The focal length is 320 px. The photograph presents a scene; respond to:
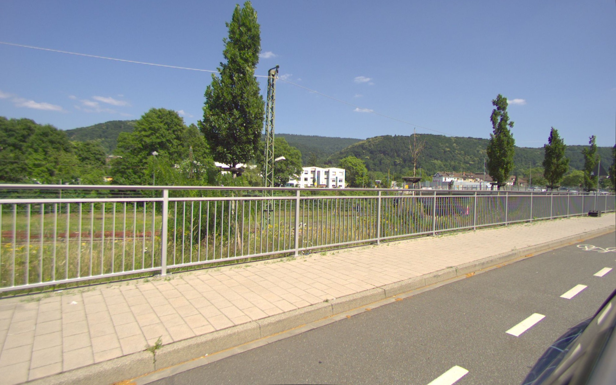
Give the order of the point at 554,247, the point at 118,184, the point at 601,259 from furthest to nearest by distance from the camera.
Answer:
the point at 554,247 > the point at 601,259 > the point at 118,184

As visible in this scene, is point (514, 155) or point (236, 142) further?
point (514, 155)

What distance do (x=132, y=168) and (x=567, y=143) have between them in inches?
3132

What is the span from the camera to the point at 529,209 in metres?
13.3

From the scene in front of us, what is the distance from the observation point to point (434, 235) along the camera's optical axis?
353 inches

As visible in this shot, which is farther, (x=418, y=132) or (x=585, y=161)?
(x=585, y=161)

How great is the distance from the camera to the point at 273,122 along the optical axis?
22.8 metres

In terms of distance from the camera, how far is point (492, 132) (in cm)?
1575

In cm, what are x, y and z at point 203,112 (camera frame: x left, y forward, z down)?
(229, 728, -167)

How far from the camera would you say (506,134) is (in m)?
15.6

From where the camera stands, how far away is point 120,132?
7735cm

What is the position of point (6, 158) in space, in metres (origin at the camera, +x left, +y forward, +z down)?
(59.75, 64.05, -5.93)

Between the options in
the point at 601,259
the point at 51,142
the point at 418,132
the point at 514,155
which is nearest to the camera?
the point at 601,259

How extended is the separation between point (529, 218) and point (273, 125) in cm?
1605

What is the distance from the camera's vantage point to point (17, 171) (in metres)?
65.0

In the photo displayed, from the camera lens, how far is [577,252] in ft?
25.4

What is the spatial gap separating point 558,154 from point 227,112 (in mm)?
21538

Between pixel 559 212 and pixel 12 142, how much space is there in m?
108

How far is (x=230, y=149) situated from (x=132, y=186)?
303cm

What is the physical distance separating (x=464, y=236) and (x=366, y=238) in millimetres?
2918

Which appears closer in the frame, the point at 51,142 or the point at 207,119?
the point at 207,119

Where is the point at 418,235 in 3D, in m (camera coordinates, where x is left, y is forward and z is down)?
(-3.23, 8.94, 1.28)

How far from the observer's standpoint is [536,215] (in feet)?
45.1
